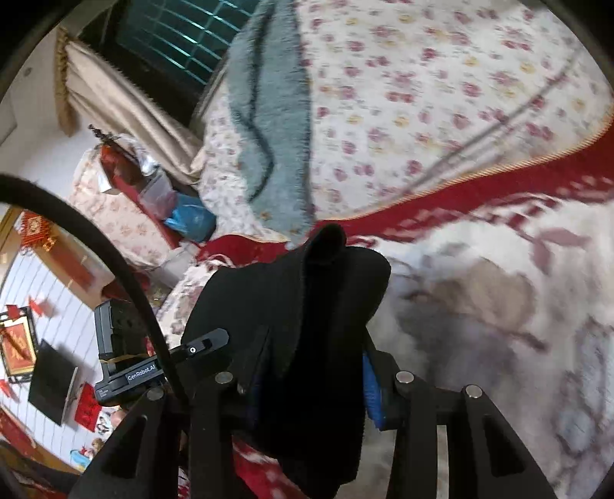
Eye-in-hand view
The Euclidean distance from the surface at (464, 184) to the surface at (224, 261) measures 66.2 cm.
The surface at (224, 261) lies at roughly 70.6 cm from the camera.
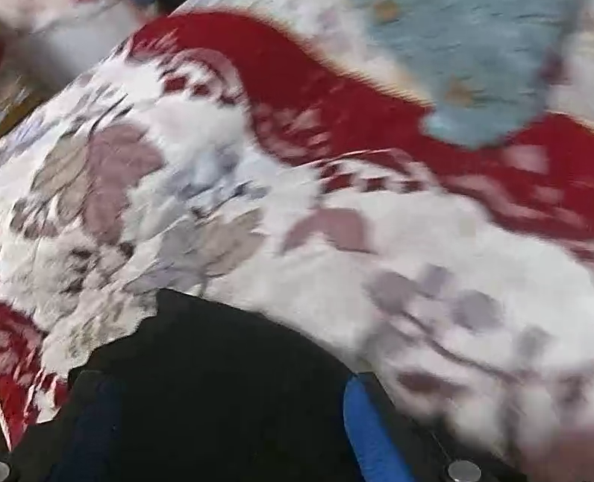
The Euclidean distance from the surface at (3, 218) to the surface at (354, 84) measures 41.3 cm.
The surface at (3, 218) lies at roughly 43.0 cm from the camera.
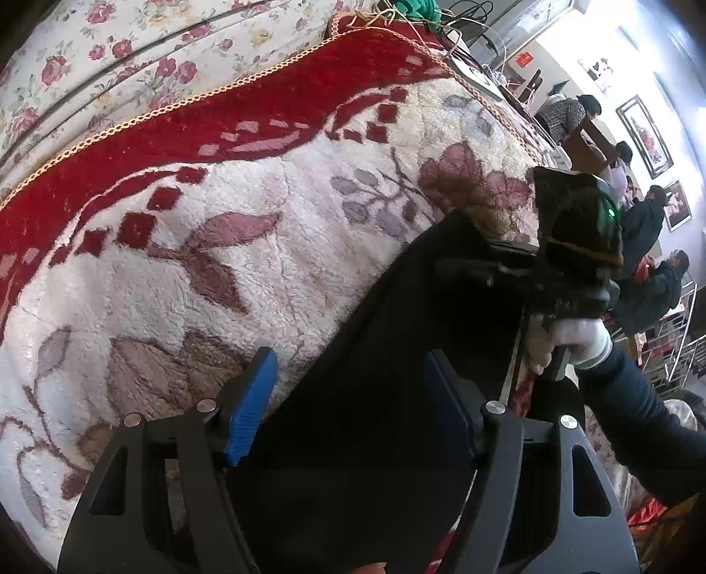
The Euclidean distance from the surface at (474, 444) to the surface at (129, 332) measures 14.5 cm.
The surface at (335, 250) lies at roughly 17.2 cm from the camera.
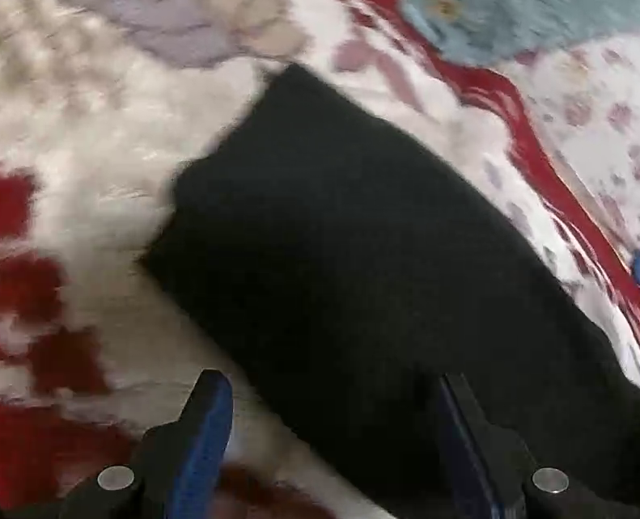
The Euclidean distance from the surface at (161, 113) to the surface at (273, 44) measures 9.0 cm.
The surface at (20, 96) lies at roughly 14.7 cm from the camera.
